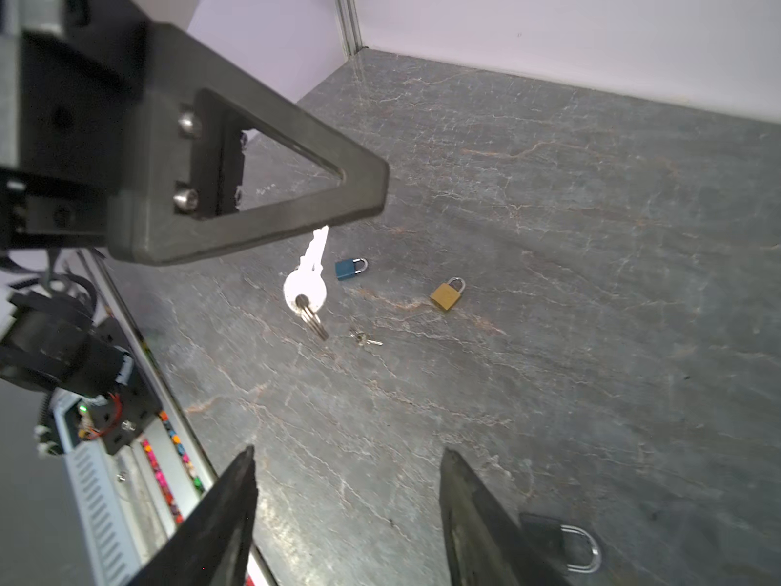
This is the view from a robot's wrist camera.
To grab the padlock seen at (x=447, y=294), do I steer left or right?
Right.
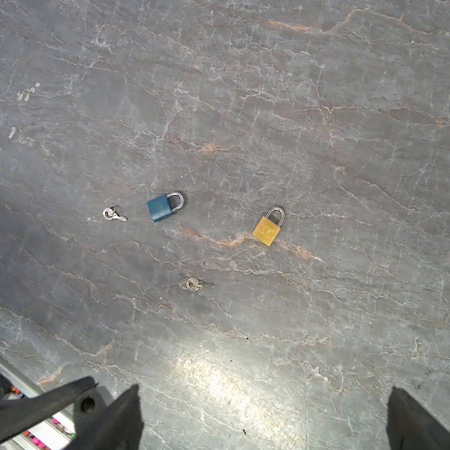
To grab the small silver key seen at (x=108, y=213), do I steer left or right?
Left.
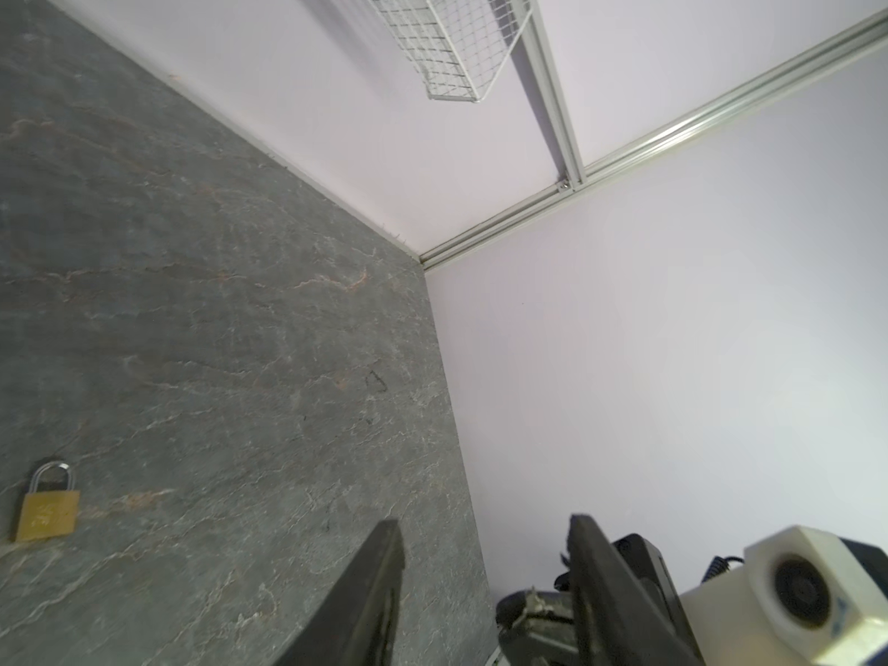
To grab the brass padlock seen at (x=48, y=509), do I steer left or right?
Left.
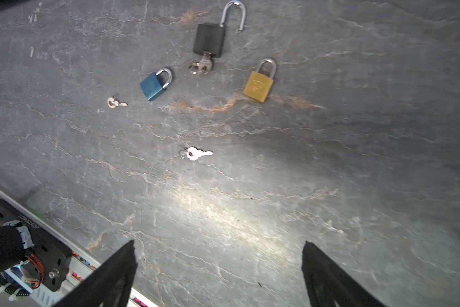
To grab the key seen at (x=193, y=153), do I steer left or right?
Left.
